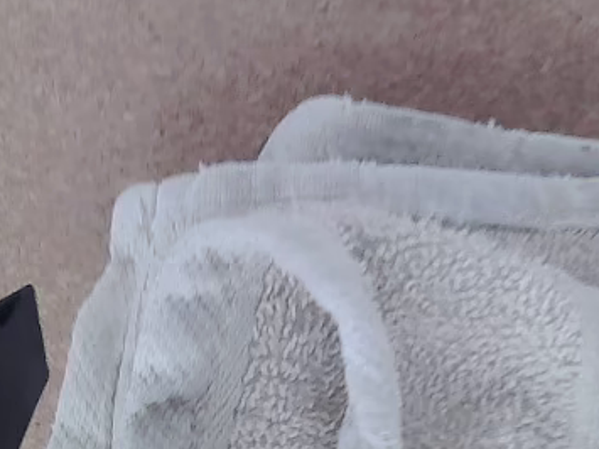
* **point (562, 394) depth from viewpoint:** 0.16 metres
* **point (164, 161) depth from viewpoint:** 0.19 metres
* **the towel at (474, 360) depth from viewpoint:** 0.16 metres
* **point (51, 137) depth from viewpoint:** 0.20 metres
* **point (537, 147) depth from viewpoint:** 0.18 metres
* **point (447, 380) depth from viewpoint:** 0.16 metres
